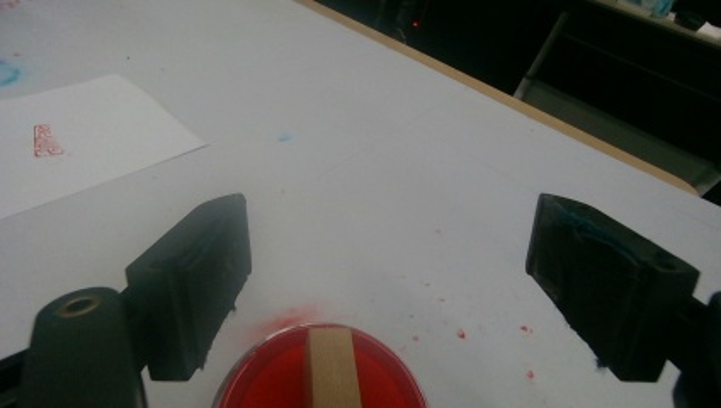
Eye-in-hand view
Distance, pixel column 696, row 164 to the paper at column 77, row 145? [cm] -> Estimated: 178.5cm.
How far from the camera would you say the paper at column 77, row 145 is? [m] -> Around 0.218m.
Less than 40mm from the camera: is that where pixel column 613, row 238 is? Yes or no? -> no
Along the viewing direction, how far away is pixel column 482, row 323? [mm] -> It's about 194mm away.
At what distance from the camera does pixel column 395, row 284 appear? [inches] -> That's 7.8in.
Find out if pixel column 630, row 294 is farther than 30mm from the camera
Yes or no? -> yes
